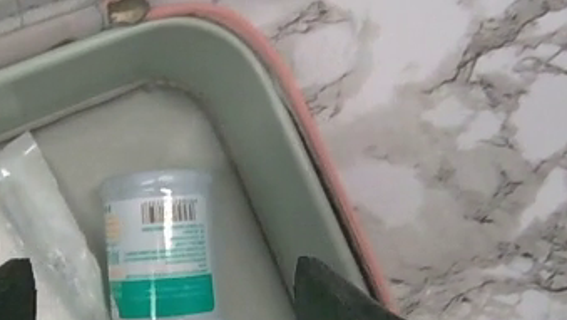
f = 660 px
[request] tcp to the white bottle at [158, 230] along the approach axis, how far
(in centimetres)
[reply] 6.5 centimetres
